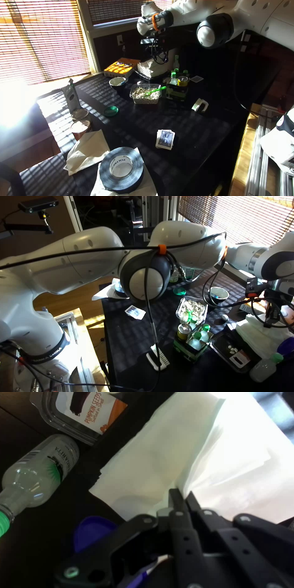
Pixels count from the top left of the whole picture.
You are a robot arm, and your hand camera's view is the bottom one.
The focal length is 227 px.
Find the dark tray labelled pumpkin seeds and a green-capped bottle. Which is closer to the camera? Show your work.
Dark tray labelled pumpkin seeds: pixel (90, 402), depth ≈ 26.9 cm
Green-capped bottle: pixel (37, 467), depth ≈ 22.0 cm
Comparison: 22.0 < 26.9
Closer: green-capped bottle
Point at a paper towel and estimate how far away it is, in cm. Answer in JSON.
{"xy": [251, 489], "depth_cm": 19.4}
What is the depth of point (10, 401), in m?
0.283
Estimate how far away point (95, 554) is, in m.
0.094
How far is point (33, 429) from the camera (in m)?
0.298
